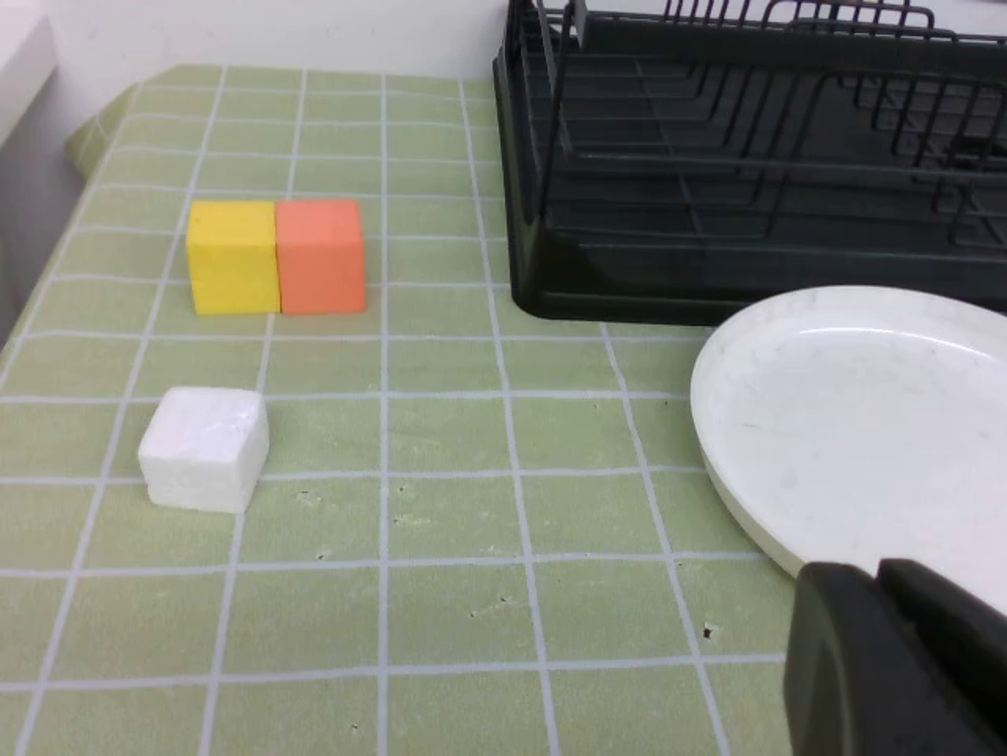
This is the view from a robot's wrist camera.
* **the small white cube at <205, 448> span across:** 43 mm.
* **range to the rack at <872, 153>:** 529 mm.
* **estimated depth of the small white cube at <205, 448>:** 319 mm.
* **distance between the rack at <872, 153> and the small white cube at <205, 448>:** 400 mm.
